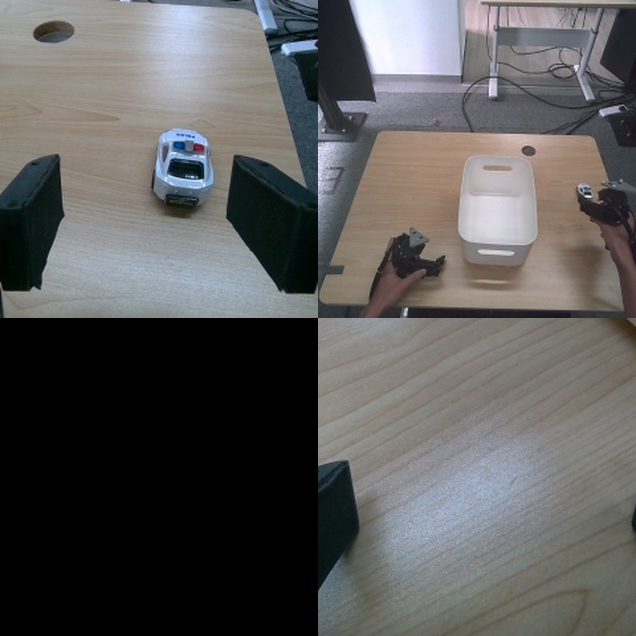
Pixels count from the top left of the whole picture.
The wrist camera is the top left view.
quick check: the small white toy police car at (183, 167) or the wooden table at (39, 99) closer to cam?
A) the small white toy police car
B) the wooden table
A
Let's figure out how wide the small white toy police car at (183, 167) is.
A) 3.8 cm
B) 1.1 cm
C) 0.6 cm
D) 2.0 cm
A
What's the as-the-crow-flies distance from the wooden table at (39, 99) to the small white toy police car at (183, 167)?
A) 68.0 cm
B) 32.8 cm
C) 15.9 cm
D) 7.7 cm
C
